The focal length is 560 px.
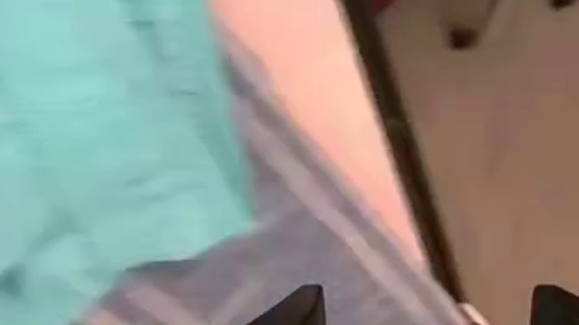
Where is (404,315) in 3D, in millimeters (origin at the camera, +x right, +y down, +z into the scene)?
(54, 72, 253)

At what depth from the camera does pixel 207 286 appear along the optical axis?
0.217 m

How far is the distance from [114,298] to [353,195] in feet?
0.330

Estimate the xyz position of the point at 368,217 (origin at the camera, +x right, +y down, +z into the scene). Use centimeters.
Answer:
(3.5, 2.4, 24.1)

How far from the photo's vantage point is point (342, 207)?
0.774 feet

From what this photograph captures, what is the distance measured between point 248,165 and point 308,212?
32 millimetres

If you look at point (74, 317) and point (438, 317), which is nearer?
point (74, 317)

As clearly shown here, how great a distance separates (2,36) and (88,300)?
8.0cm

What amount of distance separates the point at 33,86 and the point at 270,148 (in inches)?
3.28

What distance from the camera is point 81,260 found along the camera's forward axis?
0.177 m

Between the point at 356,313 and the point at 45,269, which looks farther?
the point at 356,313

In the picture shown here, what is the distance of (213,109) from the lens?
0.661 ft

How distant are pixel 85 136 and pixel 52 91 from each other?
15 millimetres

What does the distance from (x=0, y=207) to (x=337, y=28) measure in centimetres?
17.5

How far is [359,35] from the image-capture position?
0.288 meters

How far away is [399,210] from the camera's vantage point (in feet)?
0.979

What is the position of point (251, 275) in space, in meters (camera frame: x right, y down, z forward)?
(-0.014, 0.045, 0.224)

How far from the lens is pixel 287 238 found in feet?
0.751

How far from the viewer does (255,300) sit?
226mm

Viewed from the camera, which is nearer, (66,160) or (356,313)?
(66,160)

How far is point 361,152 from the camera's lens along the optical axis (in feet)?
0.941
